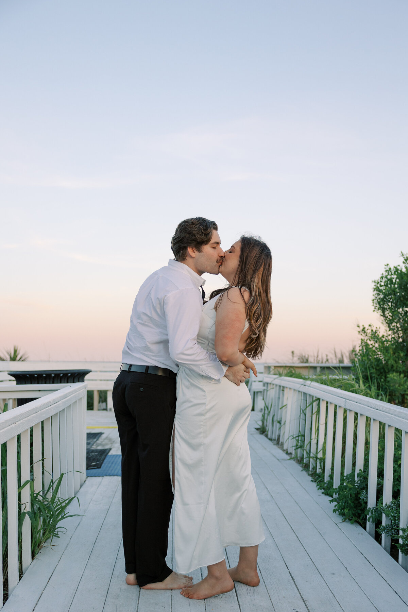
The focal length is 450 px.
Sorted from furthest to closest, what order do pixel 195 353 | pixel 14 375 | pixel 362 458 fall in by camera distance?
1. pixel 14 375
2. pixel 362 458
3. pixel 195 353

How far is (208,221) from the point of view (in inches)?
83.9

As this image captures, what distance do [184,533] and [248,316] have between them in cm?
100

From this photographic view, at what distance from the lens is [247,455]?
218cm

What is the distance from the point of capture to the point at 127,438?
2.17 metres

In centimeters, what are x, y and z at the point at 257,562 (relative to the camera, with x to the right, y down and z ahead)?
(29, 138, 243)

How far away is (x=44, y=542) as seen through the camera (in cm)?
259

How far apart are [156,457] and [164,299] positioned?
73cm

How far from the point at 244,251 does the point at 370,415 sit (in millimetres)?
1409

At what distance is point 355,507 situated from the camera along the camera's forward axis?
2.96 m

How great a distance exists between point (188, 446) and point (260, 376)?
5.53 meters

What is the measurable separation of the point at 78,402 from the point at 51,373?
0.38 metres

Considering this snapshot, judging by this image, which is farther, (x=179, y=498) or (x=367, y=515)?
(x=367, y=515)

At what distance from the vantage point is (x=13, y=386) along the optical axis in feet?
12.9

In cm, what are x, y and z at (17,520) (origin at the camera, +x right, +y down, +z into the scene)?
(-84, 96, 203)

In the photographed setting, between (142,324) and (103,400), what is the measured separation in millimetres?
7629

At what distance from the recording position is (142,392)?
2.06 metres

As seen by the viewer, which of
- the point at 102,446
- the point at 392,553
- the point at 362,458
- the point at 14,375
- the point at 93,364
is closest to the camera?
the point at 392,553

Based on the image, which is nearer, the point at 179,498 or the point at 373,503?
the point at 179,498

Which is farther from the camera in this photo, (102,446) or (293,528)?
(102,446)

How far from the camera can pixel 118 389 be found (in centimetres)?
217

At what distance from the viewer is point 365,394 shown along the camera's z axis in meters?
4.72

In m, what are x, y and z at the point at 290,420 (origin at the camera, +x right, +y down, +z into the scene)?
(0.97, 1.28, 5.05)
